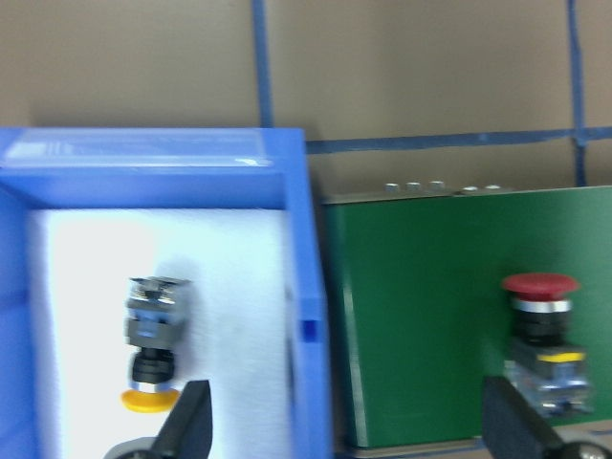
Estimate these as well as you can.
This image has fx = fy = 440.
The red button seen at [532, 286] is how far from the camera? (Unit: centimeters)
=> 26.2 cm
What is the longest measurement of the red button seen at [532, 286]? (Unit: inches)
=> 1.8 in
